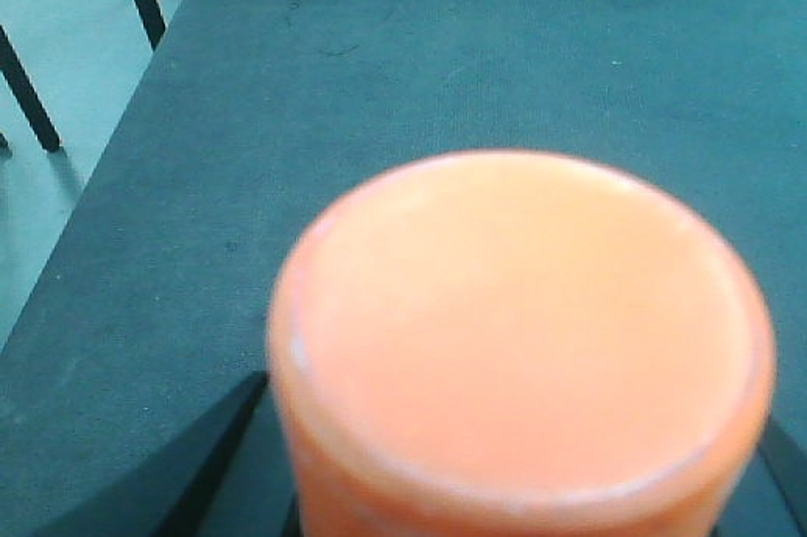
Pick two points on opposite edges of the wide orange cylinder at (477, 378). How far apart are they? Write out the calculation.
Actual size ≈ 4.9 cm
Opposite edges: (271, 378), (775, 378)
Apparent size = 775 - 271 = 504 px
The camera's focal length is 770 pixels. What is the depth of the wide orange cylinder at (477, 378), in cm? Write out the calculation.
Distance from the camera = focal length · actual size / apparent size = 770 · 4.9 / 504 = 7.5 cm
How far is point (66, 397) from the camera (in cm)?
44.2
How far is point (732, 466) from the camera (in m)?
0.070
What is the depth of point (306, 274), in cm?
8.3
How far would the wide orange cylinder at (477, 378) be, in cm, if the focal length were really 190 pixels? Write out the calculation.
Distance from the camera = focal length · actual size / apparent size = 190 · 4.9 / 504 = 1.8 cm
